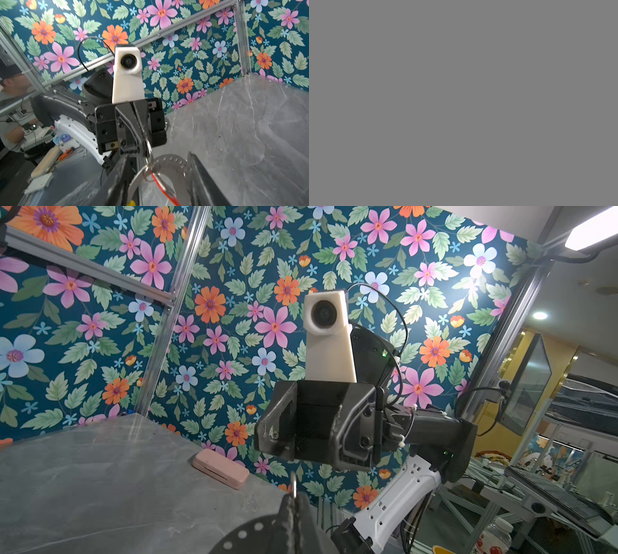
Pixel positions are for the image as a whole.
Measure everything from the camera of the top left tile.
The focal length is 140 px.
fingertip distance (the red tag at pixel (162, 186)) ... 4.0cm
